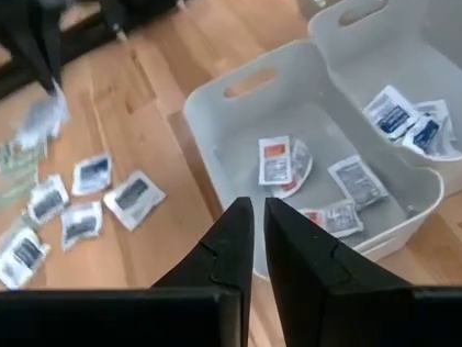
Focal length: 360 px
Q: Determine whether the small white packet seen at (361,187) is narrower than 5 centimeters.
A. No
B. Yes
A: B. Yes
